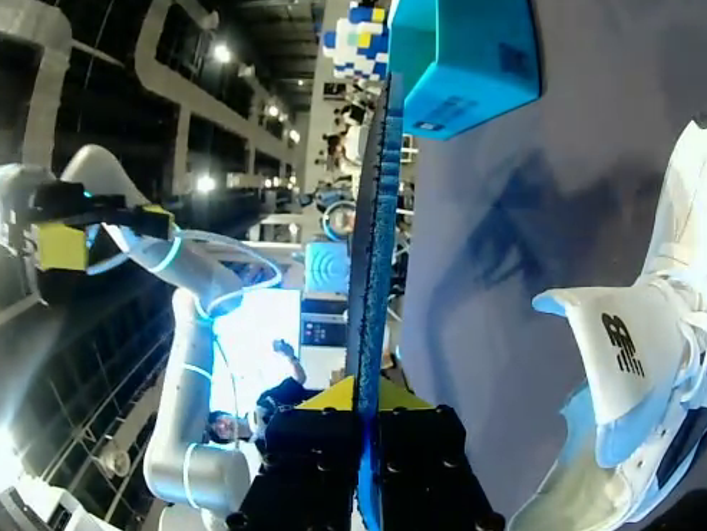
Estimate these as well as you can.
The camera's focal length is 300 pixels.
Q: What depth would a depth sensor at the camera report for pixel (512, 174), in centimetres?
A: Approximately 35.9 cm.
Q: Depth to pixel (575, 438), please. (in centimetres)
A: Approximately 12.5 cm.
Q: What's the z-distance of pixel (277, 39) from the camera, in centimetres?
A: Approximately 594.1 cm.
Q: Would pixel (366, 379) be more than 4 cm from the camera in this shot?
A: Yes.
Q: How far away from the viewer does pixel (129, 267) sit, in centimetres?
A: Approximately 443.3 cm.
Q: Along the viewing direction, how far away is pixel (592, 392), in centimetres?
A: Approximately 5.7 cm.
Q: Report the depth value at pixel (585, 213). (in centimetres)
A: Approximately 22.6 cm.
Q: distance pixel (575, 438) and pixel (592, 392)
(in centimetres)
A: Approximately 12.2 cm.
